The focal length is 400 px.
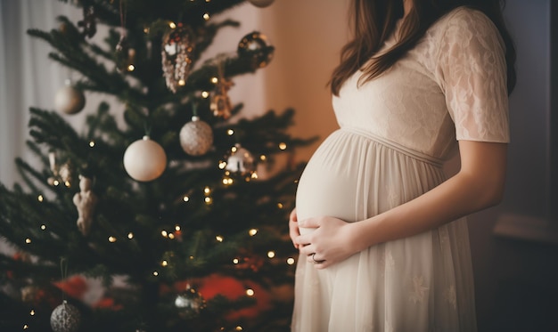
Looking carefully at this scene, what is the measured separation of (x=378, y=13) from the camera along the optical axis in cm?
104

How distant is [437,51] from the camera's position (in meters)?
0.75

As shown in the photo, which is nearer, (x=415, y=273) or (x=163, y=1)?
(x=415, y=273)

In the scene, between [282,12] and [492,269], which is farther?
[282,12]

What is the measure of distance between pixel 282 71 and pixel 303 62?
0.42 feet

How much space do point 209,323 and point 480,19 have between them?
95 cm

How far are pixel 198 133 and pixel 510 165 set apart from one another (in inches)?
39.7

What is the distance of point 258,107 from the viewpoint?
208 centimetres

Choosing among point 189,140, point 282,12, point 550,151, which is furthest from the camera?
point 282,12

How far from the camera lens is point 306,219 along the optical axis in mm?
863

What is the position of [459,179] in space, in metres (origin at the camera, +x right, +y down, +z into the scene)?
(0.32, 0.02, 0.71)

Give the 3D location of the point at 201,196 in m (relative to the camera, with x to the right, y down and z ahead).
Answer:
(-0.22, 0.08, 1.11)

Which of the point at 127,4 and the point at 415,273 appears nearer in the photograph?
the point at 415,273

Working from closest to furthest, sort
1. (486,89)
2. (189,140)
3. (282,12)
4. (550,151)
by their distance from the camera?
(486,89) → (189,140) → (550,151) → (282,12)

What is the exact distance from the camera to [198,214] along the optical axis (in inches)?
41.4

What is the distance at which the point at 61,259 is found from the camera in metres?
1.00

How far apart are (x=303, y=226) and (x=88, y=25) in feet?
2.57

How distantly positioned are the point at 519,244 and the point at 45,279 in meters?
1.42

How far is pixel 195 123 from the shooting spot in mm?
1029

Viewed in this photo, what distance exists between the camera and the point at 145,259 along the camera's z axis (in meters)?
1.08

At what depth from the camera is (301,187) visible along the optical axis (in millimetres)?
926

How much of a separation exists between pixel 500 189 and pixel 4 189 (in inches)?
48.5

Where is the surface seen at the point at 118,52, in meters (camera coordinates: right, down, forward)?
(-0.41, -0.29, 1.01)
